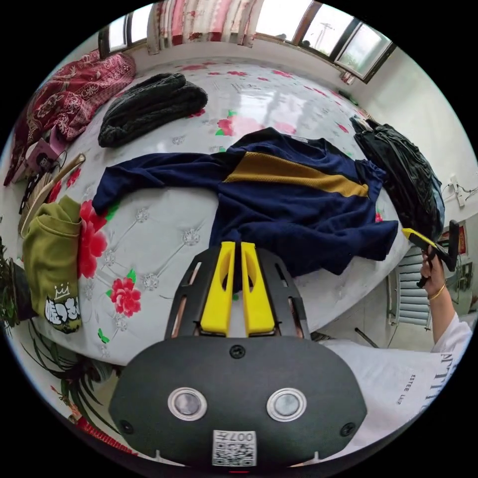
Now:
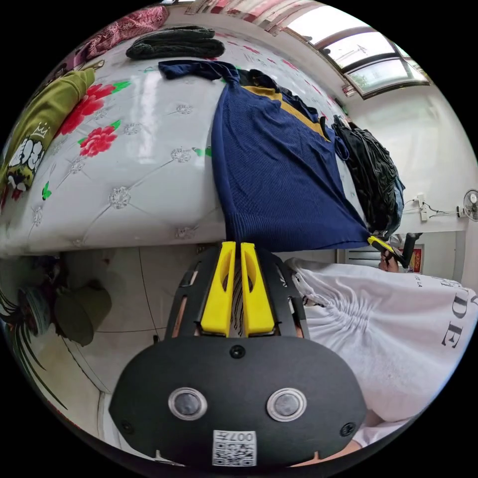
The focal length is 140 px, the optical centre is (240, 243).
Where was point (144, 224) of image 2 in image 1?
hidden
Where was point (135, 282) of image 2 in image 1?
hidden
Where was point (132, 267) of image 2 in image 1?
hidden
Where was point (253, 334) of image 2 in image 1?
on the gripper
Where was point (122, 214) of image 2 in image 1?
hidden
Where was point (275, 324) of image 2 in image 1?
on the gripper
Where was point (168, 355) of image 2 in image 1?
on the gripper
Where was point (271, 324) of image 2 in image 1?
on the gripper
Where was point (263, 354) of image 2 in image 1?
on the gripper
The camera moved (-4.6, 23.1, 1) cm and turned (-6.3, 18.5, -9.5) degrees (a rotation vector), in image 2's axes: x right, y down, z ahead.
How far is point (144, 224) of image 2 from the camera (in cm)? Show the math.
Same point in image 1: hidden, so can't triangulate
Depth ≈ 18.1 cm
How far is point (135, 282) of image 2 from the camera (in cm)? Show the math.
Same point in image 1: hidden, so can't triangulate
Depth ≈ 75.6 cm
